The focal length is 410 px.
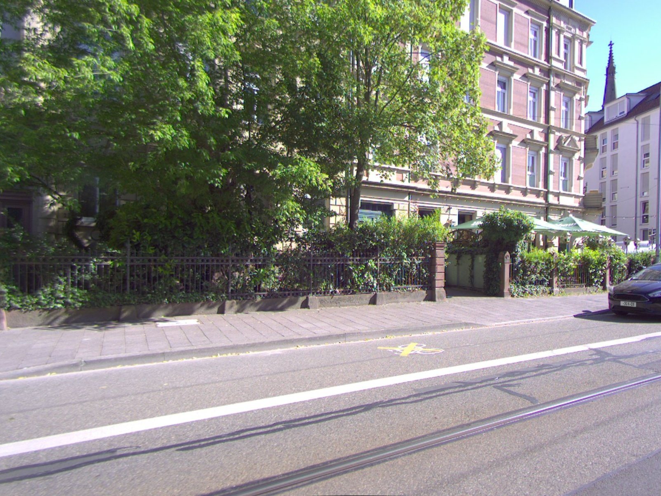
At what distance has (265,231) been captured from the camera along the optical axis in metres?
9.57

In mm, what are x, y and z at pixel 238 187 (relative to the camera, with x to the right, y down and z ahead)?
(-2153, -1388, 9832)

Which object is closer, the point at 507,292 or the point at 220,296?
the point at 220,296

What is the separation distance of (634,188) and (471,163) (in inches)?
1602

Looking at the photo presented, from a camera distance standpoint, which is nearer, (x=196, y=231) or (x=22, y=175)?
(x=22, y=175)

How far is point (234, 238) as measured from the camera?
9397 mm

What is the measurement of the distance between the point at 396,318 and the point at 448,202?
41.5ft

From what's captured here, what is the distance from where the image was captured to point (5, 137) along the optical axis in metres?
7.32

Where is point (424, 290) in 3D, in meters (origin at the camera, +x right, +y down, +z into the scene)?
(2.76, 1.19, 11.72)

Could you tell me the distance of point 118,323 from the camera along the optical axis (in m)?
7.82

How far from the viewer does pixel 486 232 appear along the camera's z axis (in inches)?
518

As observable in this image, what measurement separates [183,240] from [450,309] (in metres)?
6.49

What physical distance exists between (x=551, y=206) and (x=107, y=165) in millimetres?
22919

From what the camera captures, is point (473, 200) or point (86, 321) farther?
point (473, 200)

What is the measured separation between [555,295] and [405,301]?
5.75 meters

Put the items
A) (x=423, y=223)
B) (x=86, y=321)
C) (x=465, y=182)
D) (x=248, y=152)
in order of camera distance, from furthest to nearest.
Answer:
(x=465, y=182)
(x=423, y=223)
(x=248, y=152)
(x=86, y=321)

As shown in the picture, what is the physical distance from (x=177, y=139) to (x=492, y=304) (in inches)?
352

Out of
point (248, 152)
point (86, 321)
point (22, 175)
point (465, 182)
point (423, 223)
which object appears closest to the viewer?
point (22, 175)

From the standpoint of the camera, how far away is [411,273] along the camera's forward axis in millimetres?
11692

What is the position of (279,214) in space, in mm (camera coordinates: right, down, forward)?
(-1175, -743, 9638)

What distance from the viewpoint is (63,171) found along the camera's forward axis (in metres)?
7.56

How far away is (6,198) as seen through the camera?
12463mm

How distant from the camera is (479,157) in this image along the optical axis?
32.3 feet
